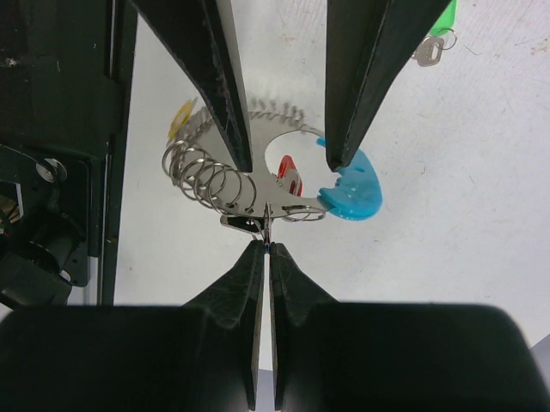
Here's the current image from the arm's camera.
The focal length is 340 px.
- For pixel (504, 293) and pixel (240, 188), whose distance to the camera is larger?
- Pixel (504, 293)
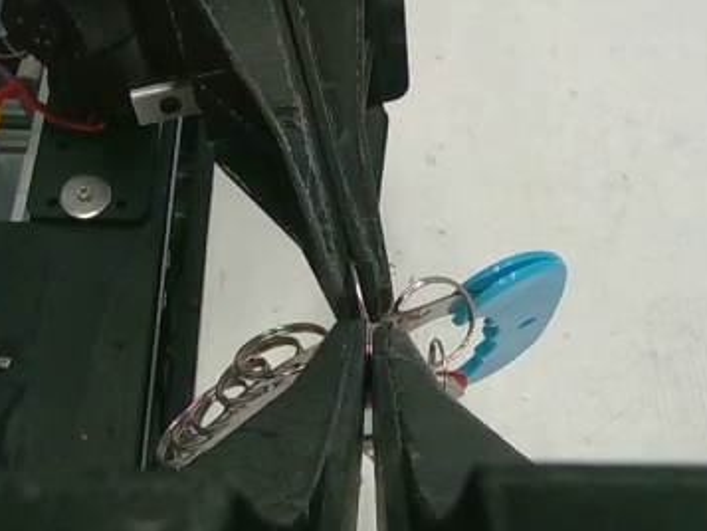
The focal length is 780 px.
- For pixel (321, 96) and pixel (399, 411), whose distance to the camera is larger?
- Pixel (321, 96)
